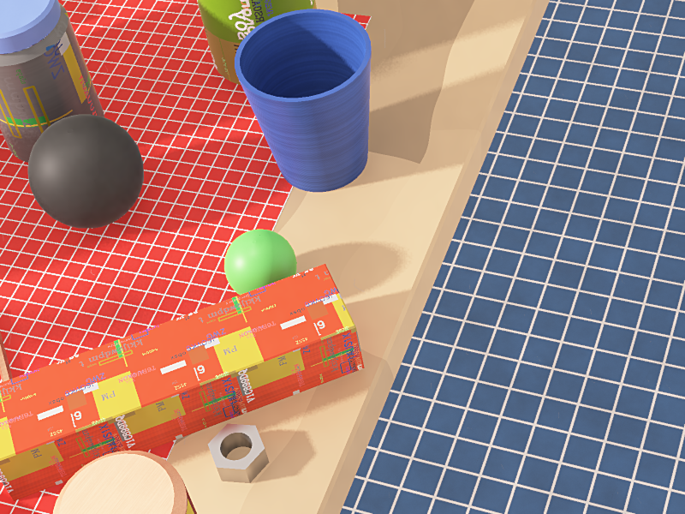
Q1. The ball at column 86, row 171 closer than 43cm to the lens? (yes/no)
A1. No.

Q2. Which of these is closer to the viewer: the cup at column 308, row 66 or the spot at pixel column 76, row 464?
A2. Going with the spot at pixel column 76, row 464.

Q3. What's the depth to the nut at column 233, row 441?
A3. 67cm, roughly.

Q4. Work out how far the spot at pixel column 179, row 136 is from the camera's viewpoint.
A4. It's roughly 83cm from the lens.

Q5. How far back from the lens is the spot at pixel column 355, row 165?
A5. The spot at pixel column 355, row 165 sits about 77cm away.

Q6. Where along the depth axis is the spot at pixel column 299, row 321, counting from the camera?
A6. Somewhere near 67cm.

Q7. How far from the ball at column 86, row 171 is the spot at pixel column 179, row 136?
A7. The distance is about 10cm.

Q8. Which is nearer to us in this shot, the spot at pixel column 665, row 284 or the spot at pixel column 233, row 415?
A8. The spot at pixel column 233, row 415 is nearer the lens.

